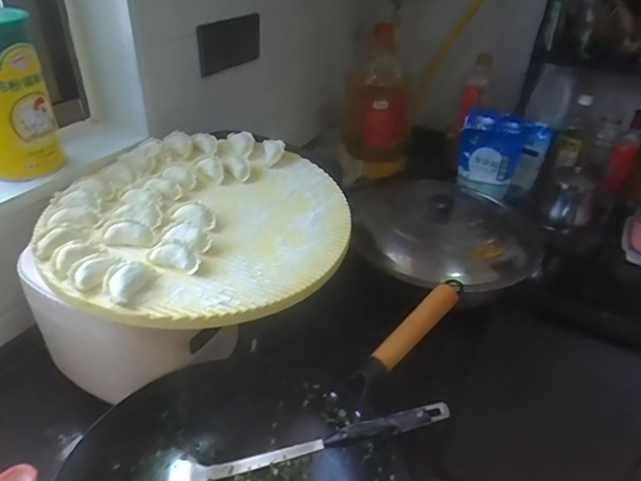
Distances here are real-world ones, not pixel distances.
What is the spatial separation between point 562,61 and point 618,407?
81.3cm

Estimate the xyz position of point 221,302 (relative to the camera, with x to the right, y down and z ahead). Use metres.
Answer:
(-0.107, 0.067, 0.527)

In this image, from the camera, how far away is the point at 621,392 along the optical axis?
0.924m

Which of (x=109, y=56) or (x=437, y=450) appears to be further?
(x=437, y=450)

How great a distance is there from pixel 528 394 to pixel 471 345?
0.171 m

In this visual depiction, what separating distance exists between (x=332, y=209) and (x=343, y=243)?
0.068m

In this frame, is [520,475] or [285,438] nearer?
[285,438]

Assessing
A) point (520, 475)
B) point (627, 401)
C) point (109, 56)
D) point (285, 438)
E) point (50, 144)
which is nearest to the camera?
point (285, 438)

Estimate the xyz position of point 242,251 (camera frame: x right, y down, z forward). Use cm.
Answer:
(-9.6, 1.3, 60.6)

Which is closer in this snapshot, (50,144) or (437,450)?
(50,144)

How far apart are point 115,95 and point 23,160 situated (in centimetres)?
19.5

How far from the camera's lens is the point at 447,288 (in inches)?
25.96

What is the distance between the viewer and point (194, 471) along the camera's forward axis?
51.3cm

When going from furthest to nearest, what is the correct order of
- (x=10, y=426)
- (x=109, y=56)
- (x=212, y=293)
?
1. (x=10, y=426)
2. (x=109, y=56)
3. (x=212, y=293)

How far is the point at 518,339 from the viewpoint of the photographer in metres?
0.957

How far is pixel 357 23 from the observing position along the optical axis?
126.4 cm

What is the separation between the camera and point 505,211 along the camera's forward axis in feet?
2.985

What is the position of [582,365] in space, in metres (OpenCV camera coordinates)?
(0.494, 0.237, 0.927)

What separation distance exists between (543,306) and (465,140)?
38.3 centimetres

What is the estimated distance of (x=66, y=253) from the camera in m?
0.541

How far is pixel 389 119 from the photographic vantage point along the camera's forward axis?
1.140 metres

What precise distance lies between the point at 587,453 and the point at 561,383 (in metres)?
0.202

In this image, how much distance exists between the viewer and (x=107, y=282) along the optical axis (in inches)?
20.17
